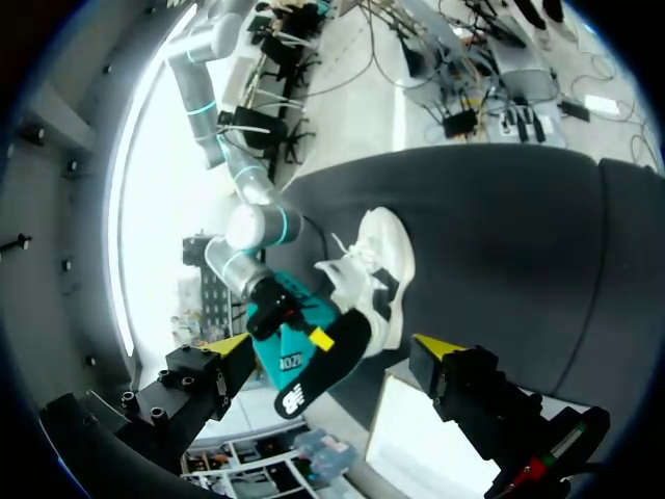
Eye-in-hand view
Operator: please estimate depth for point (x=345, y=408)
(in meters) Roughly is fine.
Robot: 0.55 m.
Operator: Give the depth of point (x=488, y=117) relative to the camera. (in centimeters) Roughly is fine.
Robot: 68 cm.
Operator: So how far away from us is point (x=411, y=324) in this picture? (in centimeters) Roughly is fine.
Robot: 39 cm.
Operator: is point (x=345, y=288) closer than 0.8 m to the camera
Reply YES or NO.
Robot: YES.
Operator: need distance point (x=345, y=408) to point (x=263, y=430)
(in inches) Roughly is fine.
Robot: 104 in.
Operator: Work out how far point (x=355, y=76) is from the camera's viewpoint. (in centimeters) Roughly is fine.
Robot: 153 cm.
